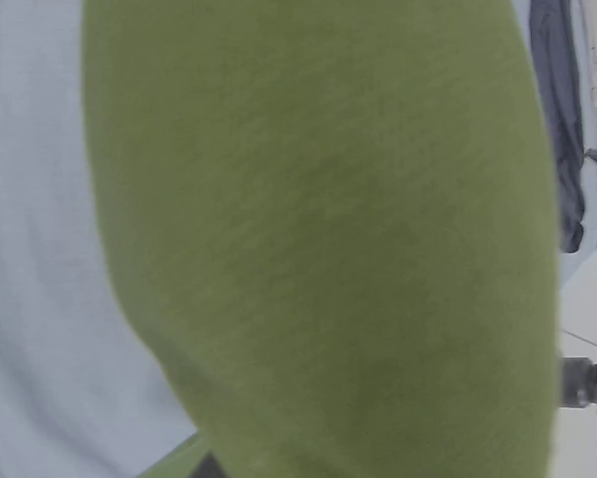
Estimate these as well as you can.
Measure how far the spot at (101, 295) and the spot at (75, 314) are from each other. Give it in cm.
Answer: About 1.9 cm apart.
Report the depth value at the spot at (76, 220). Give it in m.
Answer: Close to 0.160 m.
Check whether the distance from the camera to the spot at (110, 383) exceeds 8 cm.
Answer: yes
